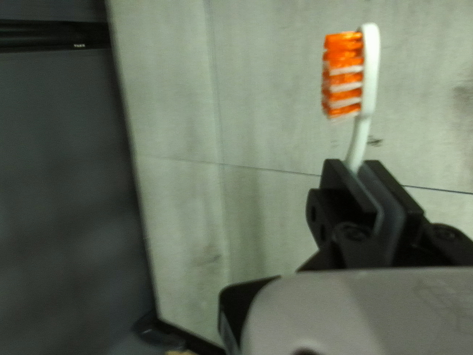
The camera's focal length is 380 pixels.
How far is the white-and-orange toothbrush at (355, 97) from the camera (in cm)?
12.2
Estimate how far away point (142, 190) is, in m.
0.57
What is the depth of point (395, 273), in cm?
8.2
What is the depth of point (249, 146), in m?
0.43
